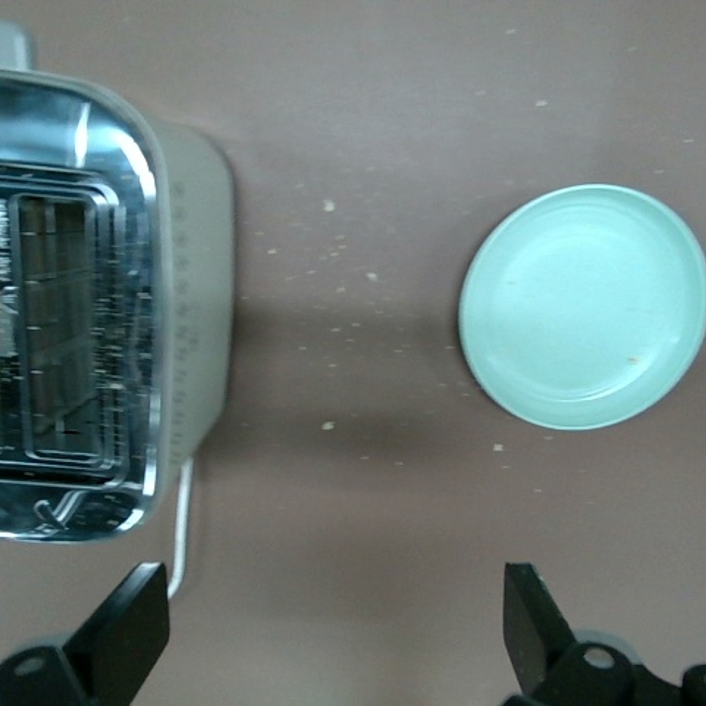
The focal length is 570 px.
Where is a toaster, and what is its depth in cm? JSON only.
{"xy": [102, 199], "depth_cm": 27.0}
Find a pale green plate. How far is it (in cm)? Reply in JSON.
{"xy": [586, 294], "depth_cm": 46.3}
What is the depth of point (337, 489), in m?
0.509
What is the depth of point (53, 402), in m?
0.296
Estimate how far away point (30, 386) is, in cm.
29.5
